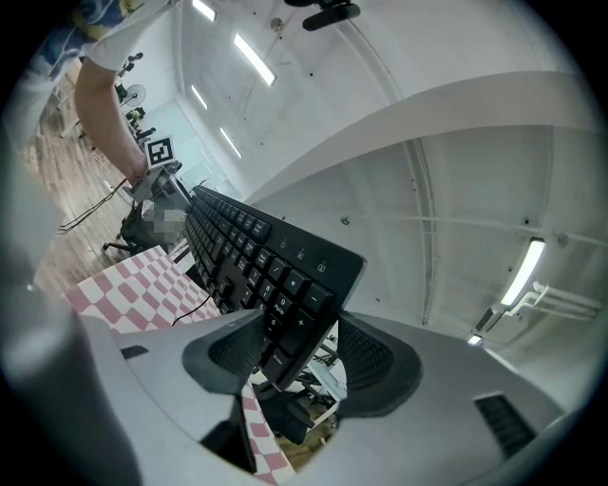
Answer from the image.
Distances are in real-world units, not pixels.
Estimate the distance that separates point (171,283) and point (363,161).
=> 3.10m
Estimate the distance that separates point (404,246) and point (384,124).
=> 3.09m
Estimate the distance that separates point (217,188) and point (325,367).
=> 6.82m
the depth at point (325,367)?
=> 1.76m
